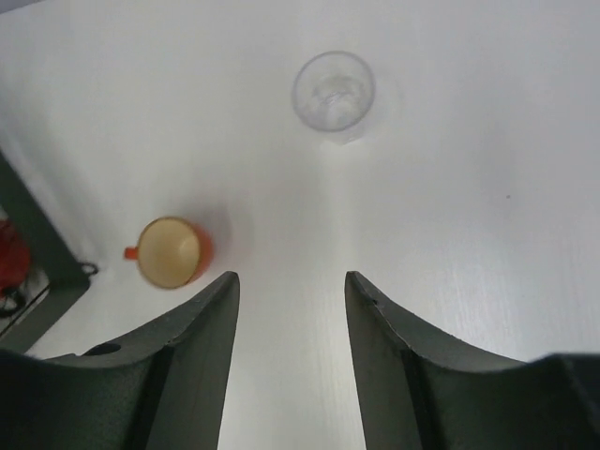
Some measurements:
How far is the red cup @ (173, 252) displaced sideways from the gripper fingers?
0.11 m to the left
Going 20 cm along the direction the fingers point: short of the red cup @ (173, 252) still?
no
